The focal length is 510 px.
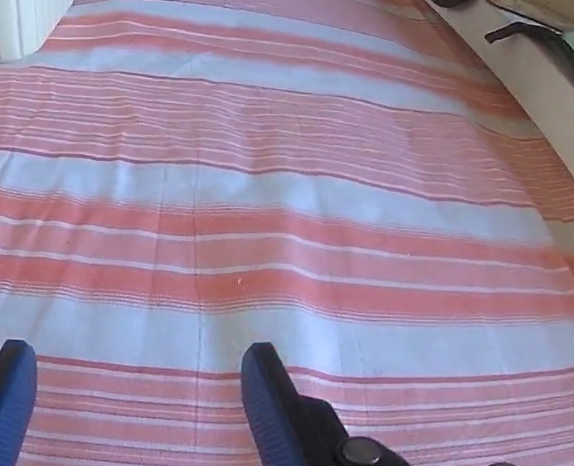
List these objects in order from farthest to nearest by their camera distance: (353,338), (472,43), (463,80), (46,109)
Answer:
(472,43)
(463,80)
(46,109)
(353,338)

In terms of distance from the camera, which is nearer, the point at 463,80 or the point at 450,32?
the point at 463,80

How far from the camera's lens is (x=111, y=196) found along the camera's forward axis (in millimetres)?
218

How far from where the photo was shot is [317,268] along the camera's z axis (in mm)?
218

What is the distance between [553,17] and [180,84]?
356 mm

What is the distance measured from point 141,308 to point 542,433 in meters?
0.18

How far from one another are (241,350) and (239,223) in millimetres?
63

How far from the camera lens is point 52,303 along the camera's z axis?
173 millimetres

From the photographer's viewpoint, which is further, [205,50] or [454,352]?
[205,50]

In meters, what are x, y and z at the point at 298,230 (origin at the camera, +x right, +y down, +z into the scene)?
(0.005, -0.001, 0.230)

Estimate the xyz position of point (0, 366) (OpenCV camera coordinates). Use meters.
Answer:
(-0.058, 0.029, 0.092)

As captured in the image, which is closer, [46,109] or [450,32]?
[46,109]

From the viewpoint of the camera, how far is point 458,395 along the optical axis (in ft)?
0.64

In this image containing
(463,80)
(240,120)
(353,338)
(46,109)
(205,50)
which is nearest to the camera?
(353,338)

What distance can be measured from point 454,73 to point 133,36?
10.27 inches

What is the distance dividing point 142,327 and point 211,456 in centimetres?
5.5

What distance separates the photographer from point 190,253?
20.7 cm

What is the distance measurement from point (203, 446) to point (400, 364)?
3.34 inches

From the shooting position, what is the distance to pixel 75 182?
0.22m

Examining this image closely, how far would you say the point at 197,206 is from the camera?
0.742ft

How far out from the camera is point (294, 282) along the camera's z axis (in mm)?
209

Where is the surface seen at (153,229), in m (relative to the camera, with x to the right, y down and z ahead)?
(-0.057, -0.001, 0.210)

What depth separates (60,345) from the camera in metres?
0.16
